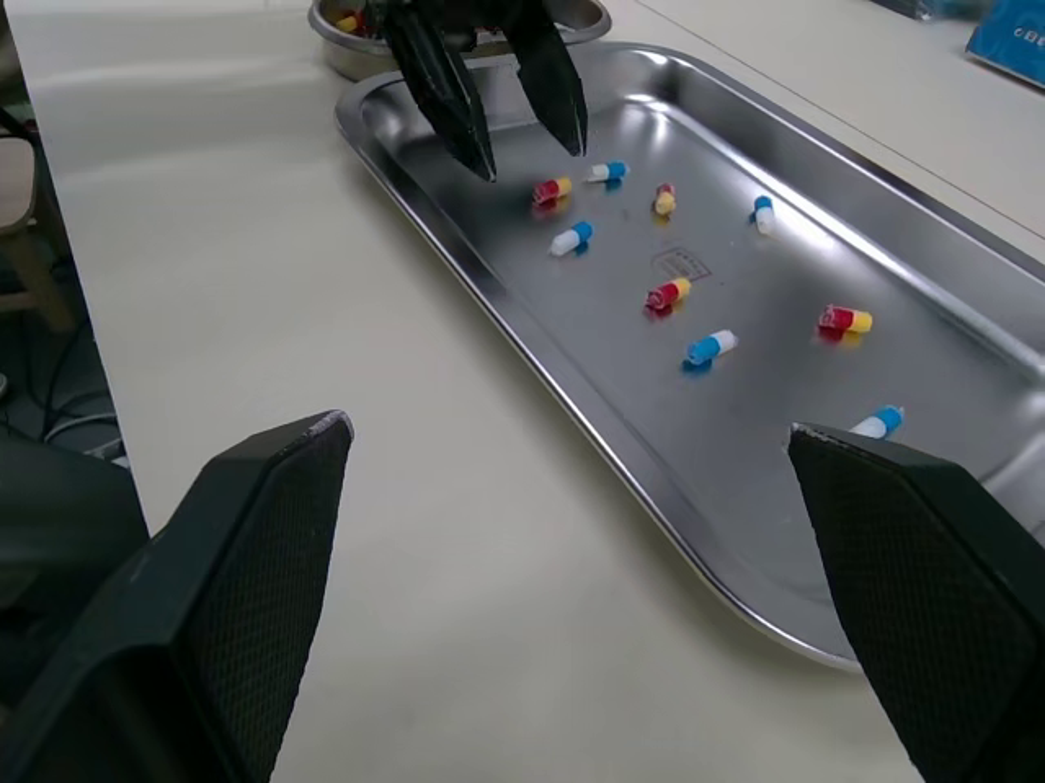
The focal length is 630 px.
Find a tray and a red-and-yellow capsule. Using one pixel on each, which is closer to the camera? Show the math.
Tray: at (694, 441), depth ≈ 20.5 cm
Red-and-yellow capsule: at (673, 292), depth ≈ 24.2 cm
Comparison: 20.5 < 24.2
Closer to the camera: tray
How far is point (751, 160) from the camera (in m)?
0.32
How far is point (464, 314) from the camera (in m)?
0.23
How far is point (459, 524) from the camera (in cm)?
17.6
